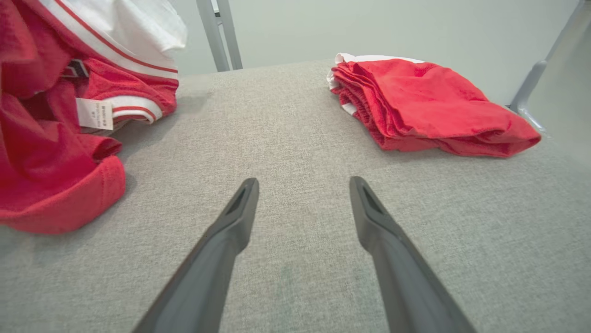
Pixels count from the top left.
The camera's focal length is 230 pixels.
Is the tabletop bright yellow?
No, it's grey.
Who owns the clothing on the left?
The photo can't show who owns it.
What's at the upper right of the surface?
A folded red and white cloth item.
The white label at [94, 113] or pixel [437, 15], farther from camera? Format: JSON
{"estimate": "pixel [437, 15]"}
